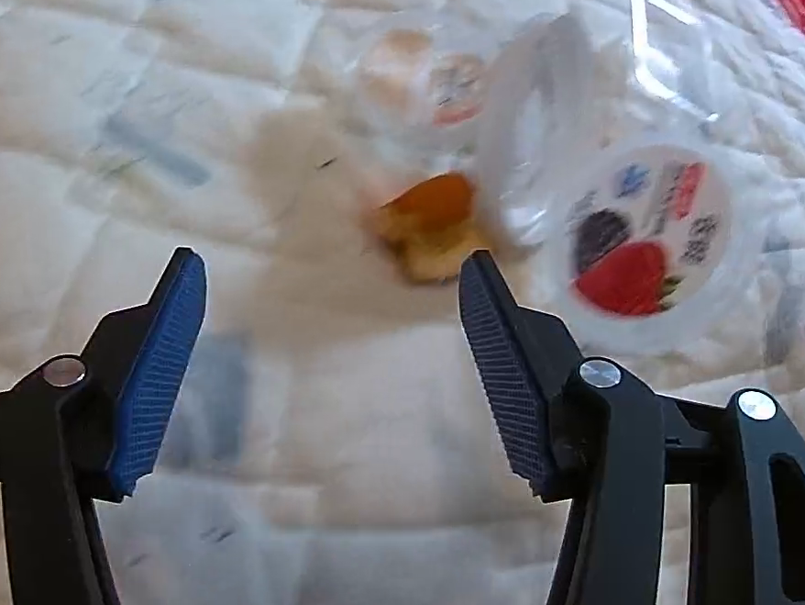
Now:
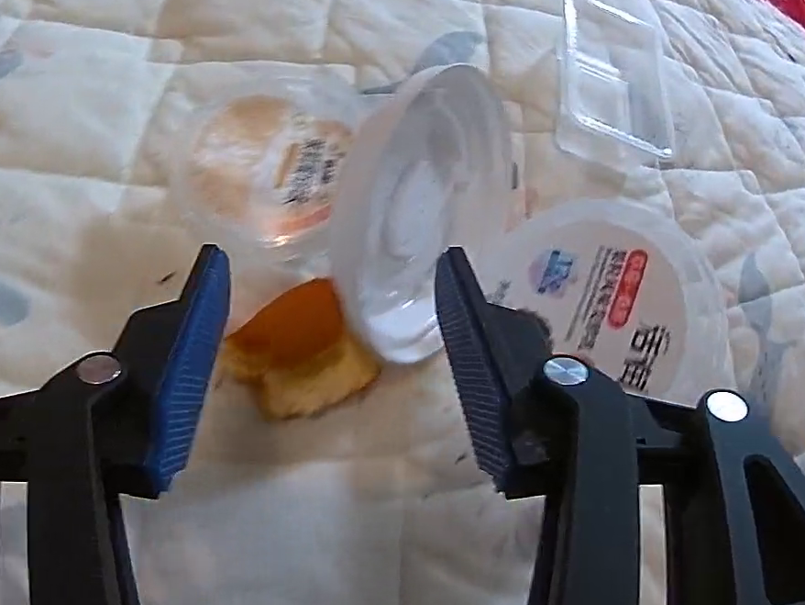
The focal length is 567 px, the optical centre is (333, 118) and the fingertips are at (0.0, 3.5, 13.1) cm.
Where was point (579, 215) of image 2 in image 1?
[651, 142]
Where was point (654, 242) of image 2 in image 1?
[708, 163]
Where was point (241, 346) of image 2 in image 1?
[396, 211]
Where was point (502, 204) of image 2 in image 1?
[588, 136]
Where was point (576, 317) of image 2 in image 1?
[649, 212]
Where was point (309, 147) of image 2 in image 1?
[448, 72]
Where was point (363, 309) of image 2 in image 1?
[487, 199]
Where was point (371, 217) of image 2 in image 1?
[494, 130]
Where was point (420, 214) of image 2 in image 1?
[530, 134]
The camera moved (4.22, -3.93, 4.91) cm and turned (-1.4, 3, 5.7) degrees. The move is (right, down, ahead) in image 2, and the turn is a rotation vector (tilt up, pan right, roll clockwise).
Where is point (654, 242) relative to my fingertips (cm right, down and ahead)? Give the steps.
In image 1: (708, 163)
Lens distortion: too large to triangulate
Depth by eye ≈ 14.6 cm
Right of the camera ≈ 9.5 cm
Down from the camera ≈ 3.7 cm
From the fingertips = (right, down, depth) - fingertips = (9.5, 3.7, 14.6) - (0.0, 3.5, 13.1) = (9.5, 0.2, 1.5) cm
Between the fingers? no
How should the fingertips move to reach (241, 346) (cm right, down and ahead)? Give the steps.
In image 1: (396, 211)
Lens distortion: too large to triangulate
Depth by eye ≈ 15.3 cm
Right of the camera ≈ -2.7 cm
Down from the camera ≈ 6.6 cm
From the fingertips = (right, down, depth) - fingertips = (-2.7, 6.6, 15.3) - (0.0, 3.5, 13.1) = (-2.7, 3.1, 2.2) cm
Between the fingers? no
